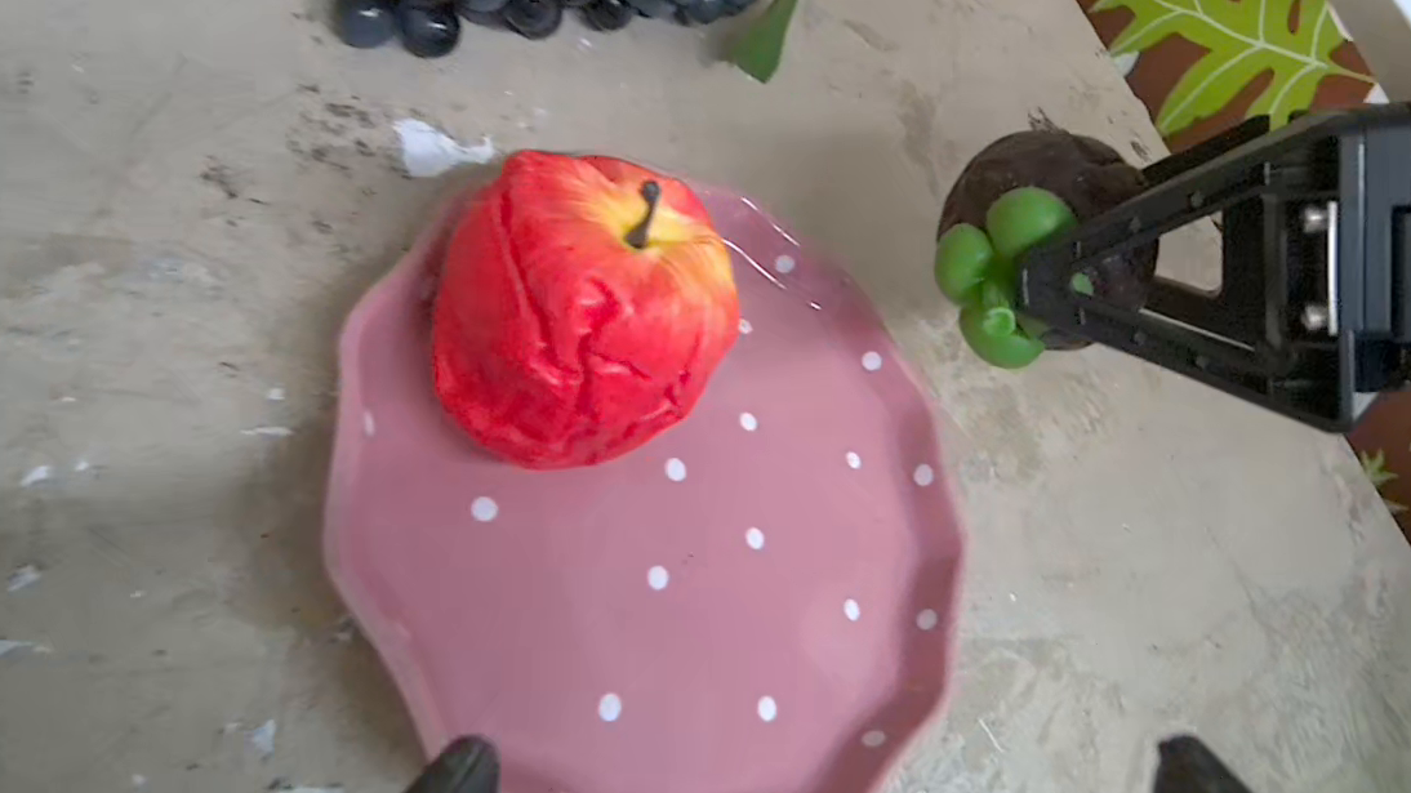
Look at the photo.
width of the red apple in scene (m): 0.072
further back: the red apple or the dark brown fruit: dark brown fruit
